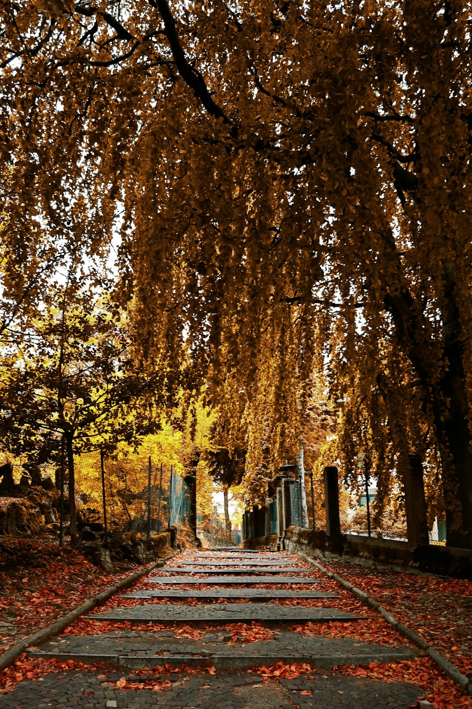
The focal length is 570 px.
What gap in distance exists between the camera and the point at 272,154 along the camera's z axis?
12.4 feet

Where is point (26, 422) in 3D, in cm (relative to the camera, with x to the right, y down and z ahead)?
(-332, 108, 907)

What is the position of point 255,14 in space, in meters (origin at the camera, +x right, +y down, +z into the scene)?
(0.20, -3.50, 5.88)

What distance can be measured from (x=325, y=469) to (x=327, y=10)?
972 centimetres

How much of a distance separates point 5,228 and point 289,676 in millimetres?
5711

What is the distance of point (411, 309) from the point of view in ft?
26.9

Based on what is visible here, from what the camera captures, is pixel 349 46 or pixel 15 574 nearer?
pixel 349 46

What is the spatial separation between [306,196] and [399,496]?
8302 millimetres

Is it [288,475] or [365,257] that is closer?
[365,257]

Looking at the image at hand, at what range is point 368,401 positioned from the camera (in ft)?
29.3

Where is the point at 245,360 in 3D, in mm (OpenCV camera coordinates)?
(80, 55, 4929)

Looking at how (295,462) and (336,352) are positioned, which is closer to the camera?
(336,352)

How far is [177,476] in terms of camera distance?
1980cm

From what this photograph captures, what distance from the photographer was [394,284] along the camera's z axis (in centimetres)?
611

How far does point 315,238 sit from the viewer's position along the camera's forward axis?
12.1 feet

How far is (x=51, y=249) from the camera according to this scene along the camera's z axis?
7.99 meters

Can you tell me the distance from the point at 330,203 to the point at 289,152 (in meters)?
0.42

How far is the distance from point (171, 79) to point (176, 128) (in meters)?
0.77

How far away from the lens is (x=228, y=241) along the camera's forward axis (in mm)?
3987

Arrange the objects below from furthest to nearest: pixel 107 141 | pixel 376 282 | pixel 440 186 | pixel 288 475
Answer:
pixel 288 475
pixel 107 141
pixel 376 282
pixel 440 186

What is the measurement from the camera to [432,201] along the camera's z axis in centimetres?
349

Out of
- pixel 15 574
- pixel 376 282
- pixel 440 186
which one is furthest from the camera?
pixel 15 574

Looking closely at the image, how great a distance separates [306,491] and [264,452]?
470 cm
